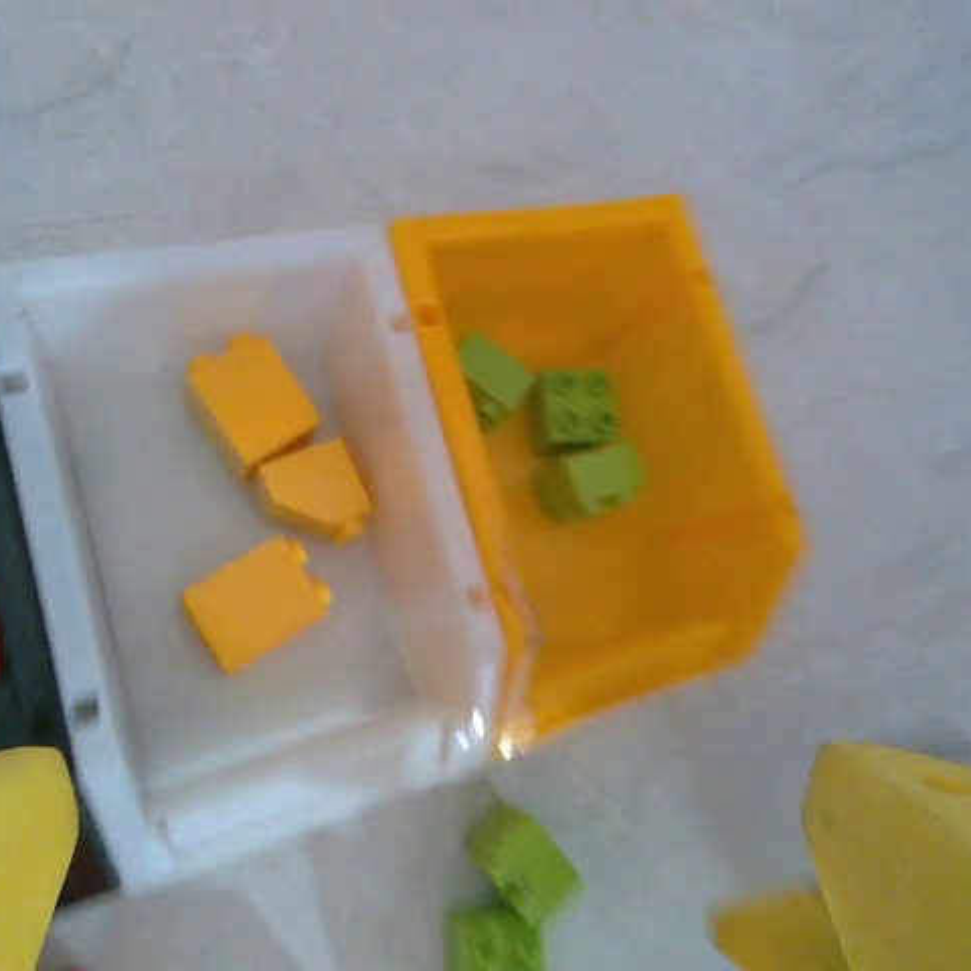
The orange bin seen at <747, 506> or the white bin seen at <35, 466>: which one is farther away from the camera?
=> orange bin
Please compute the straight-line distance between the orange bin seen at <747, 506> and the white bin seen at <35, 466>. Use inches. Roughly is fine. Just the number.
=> 9
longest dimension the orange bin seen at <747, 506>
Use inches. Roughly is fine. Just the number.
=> 7
